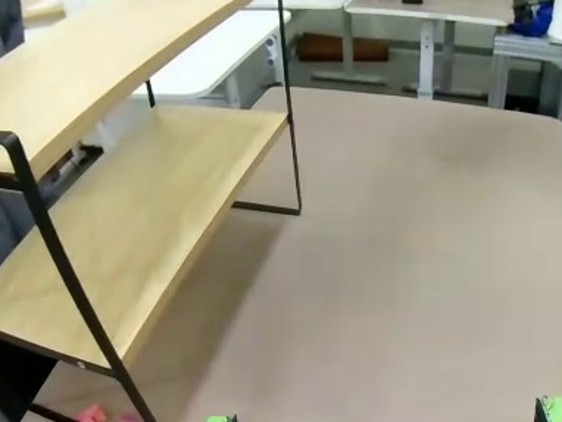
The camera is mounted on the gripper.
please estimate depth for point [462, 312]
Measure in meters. 0.585 meters.
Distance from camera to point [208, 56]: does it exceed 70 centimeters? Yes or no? Yes.
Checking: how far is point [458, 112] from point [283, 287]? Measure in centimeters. 53.6 centimeters.
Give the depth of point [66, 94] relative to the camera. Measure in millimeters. 344 millimeters.
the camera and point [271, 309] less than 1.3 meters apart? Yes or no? Yes.
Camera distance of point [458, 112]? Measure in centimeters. 96.5 centimeters.
